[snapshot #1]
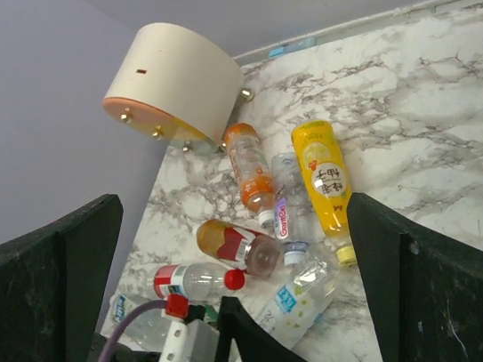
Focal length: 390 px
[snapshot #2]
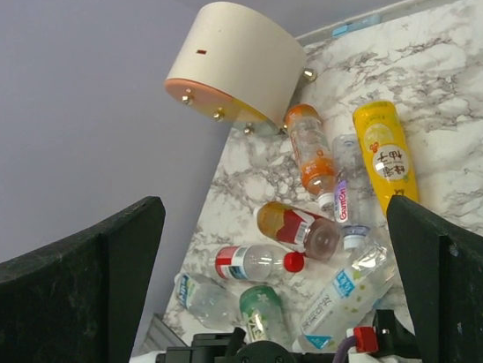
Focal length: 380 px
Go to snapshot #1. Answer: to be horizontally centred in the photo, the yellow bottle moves left.
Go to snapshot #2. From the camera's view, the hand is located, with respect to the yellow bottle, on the left.
